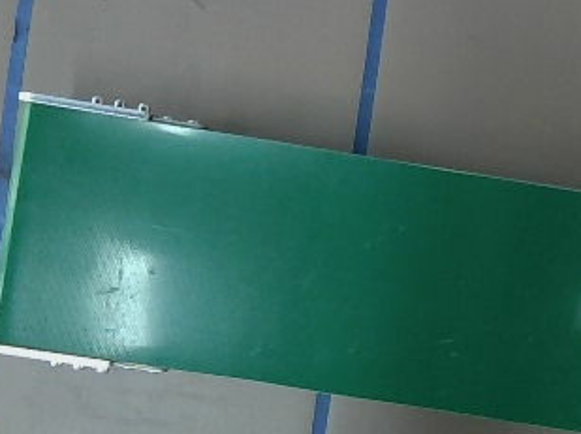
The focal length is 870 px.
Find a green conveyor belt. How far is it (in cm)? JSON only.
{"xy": [168, 247], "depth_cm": 53.6}
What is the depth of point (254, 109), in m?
0.606
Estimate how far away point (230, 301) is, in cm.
53.8
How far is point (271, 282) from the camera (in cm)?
53.8
